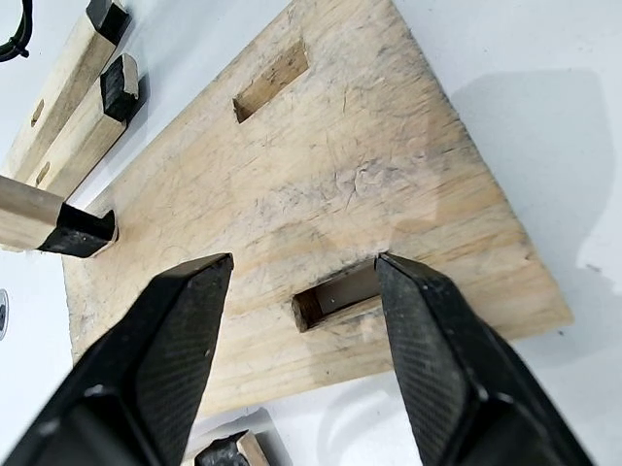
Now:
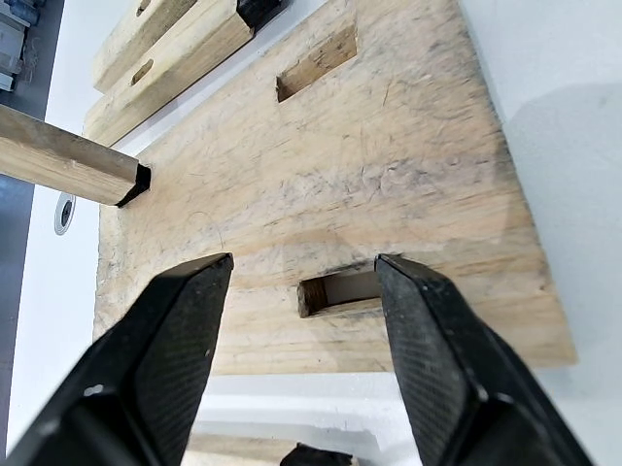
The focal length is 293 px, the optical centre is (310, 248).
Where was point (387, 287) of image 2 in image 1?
on the gripper
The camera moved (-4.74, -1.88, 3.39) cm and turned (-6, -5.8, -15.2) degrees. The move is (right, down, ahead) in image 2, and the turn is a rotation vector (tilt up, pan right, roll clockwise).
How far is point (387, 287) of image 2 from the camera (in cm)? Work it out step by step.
Match in image 1: it moves with the camera, so can't triangulate
Depth by eye: about 8.2 cm
